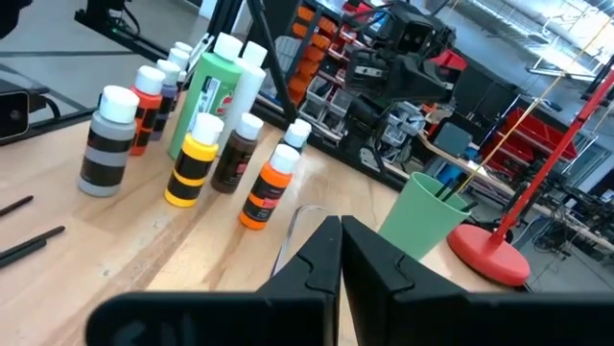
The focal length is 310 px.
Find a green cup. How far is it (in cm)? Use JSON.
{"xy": [423, 217], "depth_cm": 38.1}
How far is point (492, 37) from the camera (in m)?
4.219
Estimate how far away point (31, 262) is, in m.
0.210
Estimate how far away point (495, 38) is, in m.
4.212
